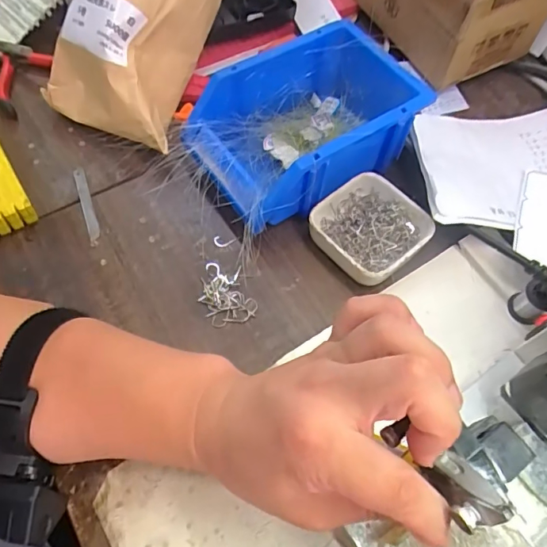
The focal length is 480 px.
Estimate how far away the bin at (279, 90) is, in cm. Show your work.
Edges: (219, 192), (417, 78)
True size ≈ 19.9 cm
Size in pixels = √((417 - 219)² + (192 - 78)²) = 228 px
Depth = focal length · true size / size in pixels = 480 · 19.9 / 228 = 41.9 cm
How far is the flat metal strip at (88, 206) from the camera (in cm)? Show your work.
Edges: (78, 168), (97, 243)
True size ≈ 6.8 cm
Size in pixels = √((97 - 78)² + (243 - 168)²) = 77 px
Depth = focal length · true size / size in pixels = 480 · 6.8 / 77 = 42.4 cm
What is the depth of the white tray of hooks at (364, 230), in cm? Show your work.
Edges: (333, 192), (405, 263)
True size ≈ 8.5 cm
Size in pixels = √((405 - 333)² + (263 - 192)²) = 101 px
Depth = focal length · true size / size in pixels = 480 · 8.5 / 101 = 40.4 cm
